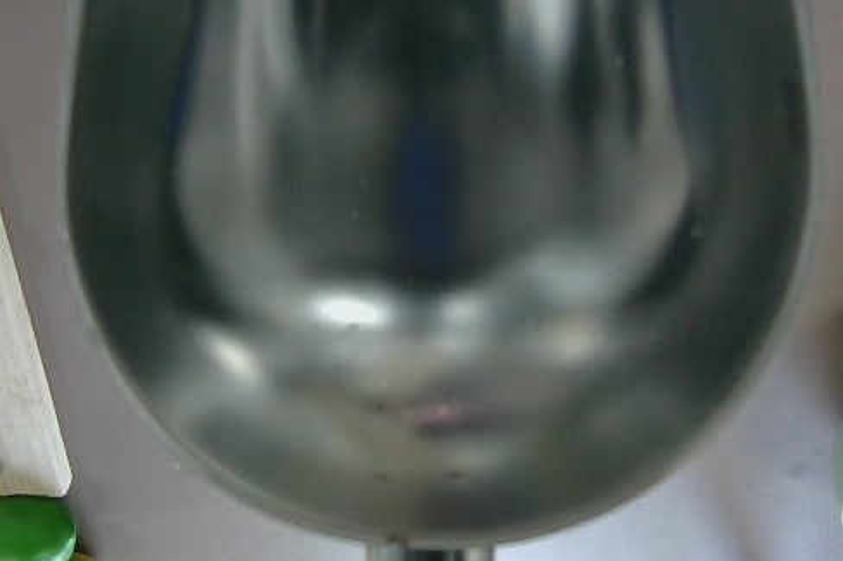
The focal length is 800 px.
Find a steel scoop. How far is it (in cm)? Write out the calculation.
Position in the image: (439, 166)
Edges: (90, 303), (781, 303)
Apparent size = 781 - 90 = 691 px
Actual size: about 9.0 cm
Depth = focal length * actual size / apparent size = 800 * 9.0 / 691 = 10.4 cm
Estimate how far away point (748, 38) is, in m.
0.11
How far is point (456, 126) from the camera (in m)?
0.11
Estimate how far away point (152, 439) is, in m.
0.46
